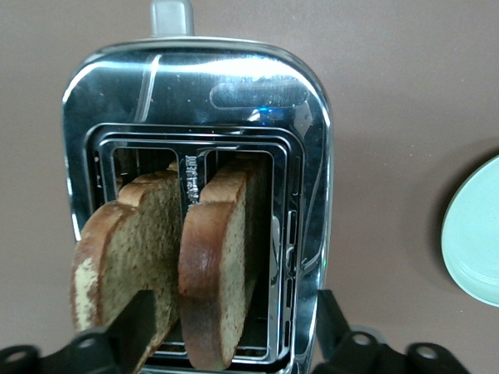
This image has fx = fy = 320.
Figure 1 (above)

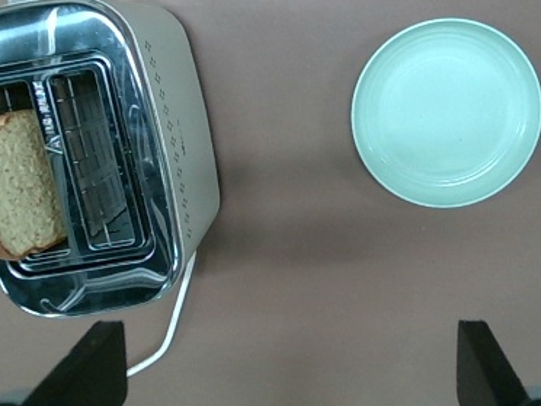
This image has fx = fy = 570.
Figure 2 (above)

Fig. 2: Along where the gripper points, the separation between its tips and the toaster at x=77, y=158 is 28 centimetres.
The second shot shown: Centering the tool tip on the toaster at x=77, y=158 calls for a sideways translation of 19 centimetres left.
